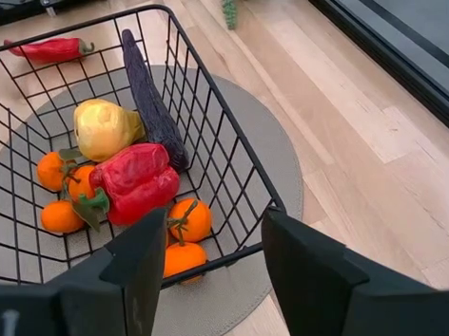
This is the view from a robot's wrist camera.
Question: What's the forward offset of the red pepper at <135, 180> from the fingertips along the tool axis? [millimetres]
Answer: about 170 mm

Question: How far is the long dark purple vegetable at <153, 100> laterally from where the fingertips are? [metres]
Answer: 0.050 m to the left

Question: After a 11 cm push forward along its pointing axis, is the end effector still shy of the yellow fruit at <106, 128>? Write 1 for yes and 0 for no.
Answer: 1

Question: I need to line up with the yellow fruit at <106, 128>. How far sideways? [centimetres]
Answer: 9.7 cm to the left

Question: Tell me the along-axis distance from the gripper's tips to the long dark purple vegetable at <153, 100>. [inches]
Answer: about 10.0 in

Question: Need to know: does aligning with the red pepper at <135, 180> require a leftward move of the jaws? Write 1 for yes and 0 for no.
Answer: 1

